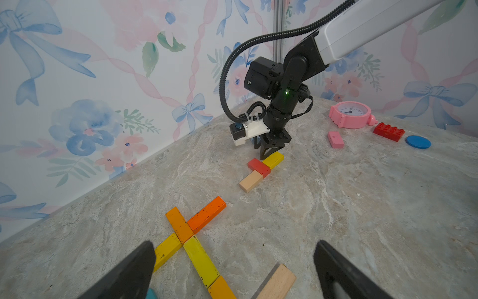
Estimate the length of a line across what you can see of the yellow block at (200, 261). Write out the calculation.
Real size ≈ 8.6 cm
Endpoints: (187, 240), (213, 282)
Size in pixels = √((213 − 187)² + (282 − 240)²) = 49 px
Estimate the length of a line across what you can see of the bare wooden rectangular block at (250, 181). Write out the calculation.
Real size ≈ 6.1 cm
Endpoints: (242, 189), (260, 173)
Size in pixels = √((260 − 242)² + (189 − 173)²) = 24 px
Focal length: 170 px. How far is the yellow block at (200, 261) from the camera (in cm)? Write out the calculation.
Depth = focal length × real size ÷ size in pixels = 170 × 8.6 ÷ 49 = 29.8 cm
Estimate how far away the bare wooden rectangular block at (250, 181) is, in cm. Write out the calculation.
Depth = focal length × real size ÷ size in pixels = 170 × 6.1 ÷ 24 = 43.2 cm
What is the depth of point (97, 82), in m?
0.43
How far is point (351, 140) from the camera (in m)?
0.50
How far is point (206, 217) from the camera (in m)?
0.37
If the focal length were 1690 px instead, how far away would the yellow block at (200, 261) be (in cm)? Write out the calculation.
Depth = focal length × real size ÷ size in pixels = 1690 × 8.6 ÷ 49 = 296.6 cm
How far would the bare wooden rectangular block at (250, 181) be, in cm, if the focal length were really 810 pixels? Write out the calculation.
Depth = focal length × real size ÷ size in pixels = 810 × 6.1 ÷ 24 = 205.9 cm
